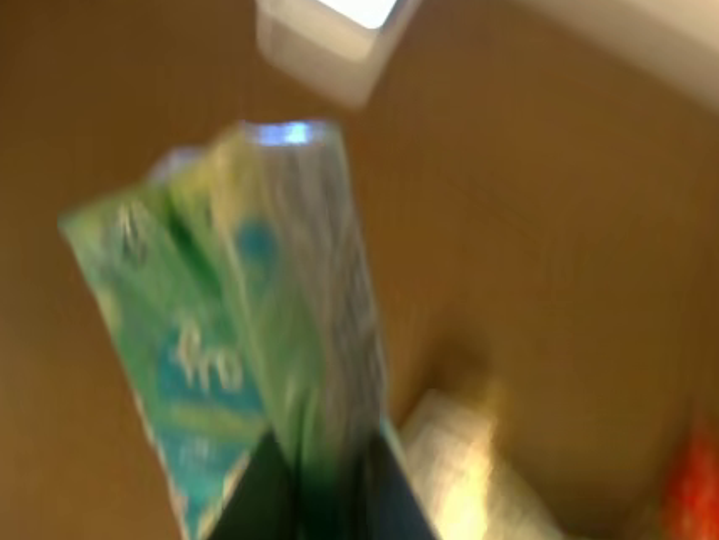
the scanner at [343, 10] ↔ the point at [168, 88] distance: 13.4 centimetres
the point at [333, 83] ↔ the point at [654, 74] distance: 25.1 centimetres
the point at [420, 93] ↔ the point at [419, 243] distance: 11.2 centimetres
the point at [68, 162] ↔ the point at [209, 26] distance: 14.1 centimetres
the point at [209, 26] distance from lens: 38.5 centimetres
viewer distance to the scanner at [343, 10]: 36.0 centimetres
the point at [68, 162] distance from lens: 36.6 centimetres
